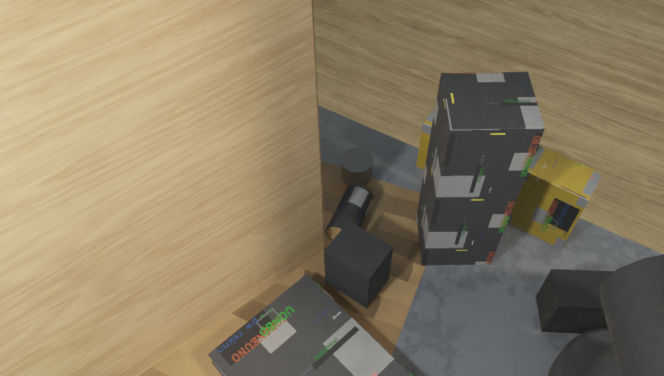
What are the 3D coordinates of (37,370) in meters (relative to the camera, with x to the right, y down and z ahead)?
(-0.228, 0.141, 0.454)

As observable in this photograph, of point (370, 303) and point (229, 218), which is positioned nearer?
point (229, 218)

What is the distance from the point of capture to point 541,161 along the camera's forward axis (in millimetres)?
592

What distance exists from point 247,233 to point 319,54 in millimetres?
1325

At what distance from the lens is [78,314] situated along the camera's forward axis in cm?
44.2

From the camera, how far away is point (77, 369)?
0.487 metres

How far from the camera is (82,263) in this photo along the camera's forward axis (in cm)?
40.9

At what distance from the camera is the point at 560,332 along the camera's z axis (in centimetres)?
57.7

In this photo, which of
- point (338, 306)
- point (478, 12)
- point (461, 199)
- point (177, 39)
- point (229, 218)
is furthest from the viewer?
point (478, 12)

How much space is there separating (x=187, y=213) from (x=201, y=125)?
0.083 m

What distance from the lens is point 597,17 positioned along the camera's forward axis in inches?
72.85

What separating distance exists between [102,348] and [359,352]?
225 millimetres

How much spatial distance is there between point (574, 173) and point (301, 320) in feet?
1.003

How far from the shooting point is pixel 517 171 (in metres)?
0.497

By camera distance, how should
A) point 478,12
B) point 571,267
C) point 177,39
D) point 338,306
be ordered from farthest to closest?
point 478,12 → point 571,267 → point 338,306 → point 177,39

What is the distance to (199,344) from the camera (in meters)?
0.576

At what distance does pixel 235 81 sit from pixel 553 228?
0.392 m

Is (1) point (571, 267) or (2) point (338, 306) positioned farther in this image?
(1) point (571, 267)

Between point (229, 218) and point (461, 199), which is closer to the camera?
point (229, 218)

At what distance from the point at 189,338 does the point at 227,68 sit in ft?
1.007

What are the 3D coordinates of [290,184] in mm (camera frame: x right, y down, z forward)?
(-36, -3, 512)

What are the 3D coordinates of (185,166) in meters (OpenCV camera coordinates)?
(-0.102, -0.015, 0.412)

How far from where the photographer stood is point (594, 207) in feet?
4.636
